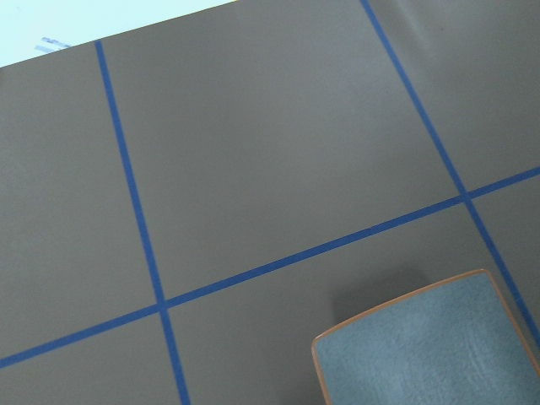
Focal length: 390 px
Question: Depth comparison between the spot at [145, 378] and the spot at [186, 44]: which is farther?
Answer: the spot at [186, 44]

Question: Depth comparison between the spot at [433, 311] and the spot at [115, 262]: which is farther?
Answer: the spot at [115, 262]

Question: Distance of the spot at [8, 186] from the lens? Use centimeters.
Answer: 50.7 centimeters

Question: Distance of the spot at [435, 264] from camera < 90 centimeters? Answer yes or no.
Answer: yes

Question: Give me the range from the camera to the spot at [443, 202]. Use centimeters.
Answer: 50.4 centimeters

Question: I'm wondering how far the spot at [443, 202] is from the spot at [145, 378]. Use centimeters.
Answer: 41.8 centimeters

